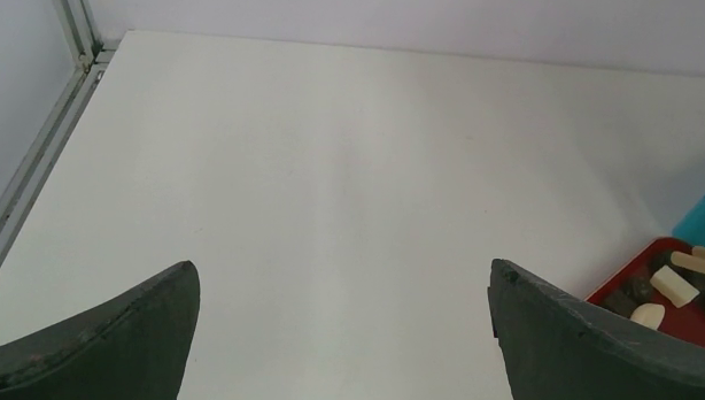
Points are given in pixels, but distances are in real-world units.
The distance separating point [132, 378] and point [238, 390] is roughly 29.3cm.
Along the camera's viewing axis, point [388, 272] is 45.2cm out.
The range offset of point [420, 45] beyond point [613, 271] is 21.7cm.
Depth-wise, of point [7, 399] and point [132, 378], the nearer is point [7, 399].
